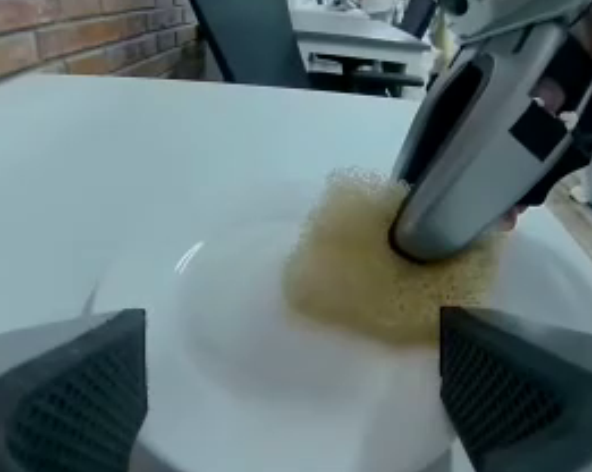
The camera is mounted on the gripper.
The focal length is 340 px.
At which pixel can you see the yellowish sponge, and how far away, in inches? (368, 264), 5 inches
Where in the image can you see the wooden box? not found
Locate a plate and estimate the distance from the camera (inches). (234, 350), 5 inches
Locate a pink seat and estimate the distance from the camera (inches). not in frame
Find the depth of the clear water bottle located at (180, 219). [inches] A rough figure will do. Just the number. not visible
